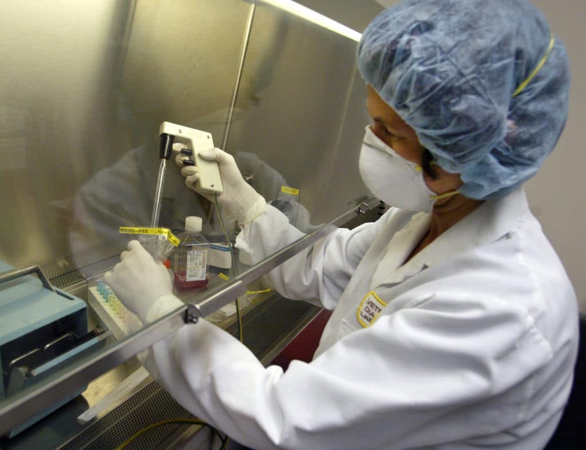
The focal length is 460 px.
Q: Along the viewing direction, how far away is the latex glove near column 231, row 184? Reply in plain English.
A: The z-distance from the camera to the latex glove near column 231, row 184 is 887 mm.
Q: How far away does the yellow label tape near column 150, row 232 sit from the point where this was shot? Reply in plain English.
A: The camera's distance to the yellow label tape near column 150, row 232 comes out to 799 mm.
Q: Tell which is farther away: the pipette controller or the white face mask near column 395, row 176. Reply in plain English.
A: Checking the pipette controller against the white face mask near column 395, row 176, the farther from the camera turns out to be the pipette controller.
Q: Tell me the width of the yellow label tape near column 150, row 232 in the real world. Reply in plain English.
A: The span of the yellow label tape near column 150, row 232 from edge to edge is 12 mm.
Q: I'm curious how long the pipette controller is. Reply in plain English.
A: The maximum extent of the pipette controller is roughly 162 mm.
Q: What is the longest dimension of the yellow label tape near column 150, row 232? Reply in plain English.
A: The longest visible dimension of the yellow label tape near column 150, row 232 is 108 mm.
